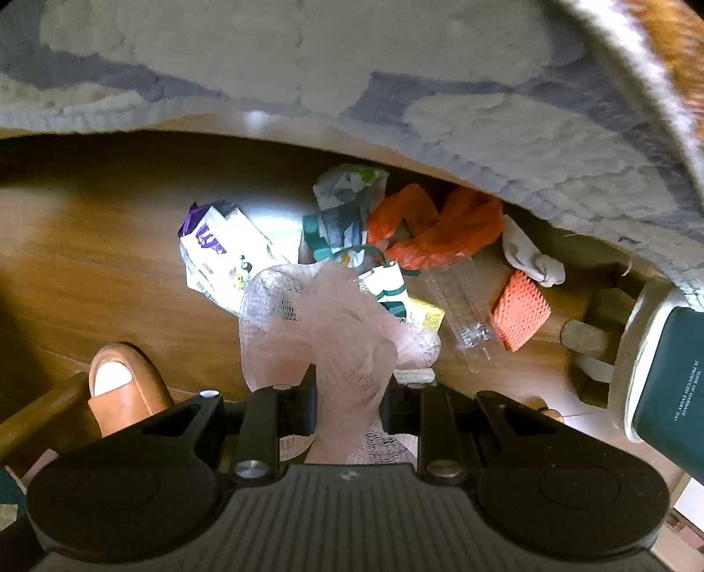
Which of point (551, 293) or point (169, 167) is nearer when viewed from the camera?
point (169, 167)

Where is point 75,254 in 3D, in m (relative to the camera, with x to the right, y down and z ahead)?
(-0.344, -0.051, 0.306)

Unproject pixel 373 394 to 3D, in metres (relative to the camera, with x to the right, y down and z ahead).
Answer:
(0.009, 0.039, 0.124)

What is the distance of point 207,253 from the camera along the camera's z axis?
0.29 m

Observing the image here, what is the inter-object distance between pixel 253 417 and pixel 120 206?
1.177 feet

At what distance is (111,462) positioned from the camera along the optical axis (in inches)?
1.99

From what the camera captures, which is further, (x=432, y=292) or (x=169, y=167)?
(x=432, y=292)

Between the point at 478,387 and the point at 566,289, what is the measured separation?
204 millimetres

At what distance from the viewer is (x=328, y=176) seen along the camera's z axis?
0.34m

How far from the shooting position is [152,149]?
0.986 feet

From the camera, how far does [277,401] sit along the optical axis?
93mm

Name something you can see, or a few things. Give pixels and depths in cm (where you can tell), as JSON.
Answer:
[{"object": "thick rug", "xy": [439, 87]}, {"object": "wooden floor", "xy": [110, 264], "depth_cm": 31.9}]

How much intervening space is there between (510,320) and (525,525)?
0.42 meters

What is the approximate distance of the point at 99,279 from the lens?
32.0 cm

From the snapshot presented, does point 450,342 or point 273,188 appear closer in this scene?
point 273,188

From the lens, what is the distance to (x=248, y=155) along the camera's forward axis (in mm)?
324

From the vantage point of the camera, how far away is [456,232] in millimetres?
355

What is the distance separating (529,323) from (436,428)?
41.4 centimetres
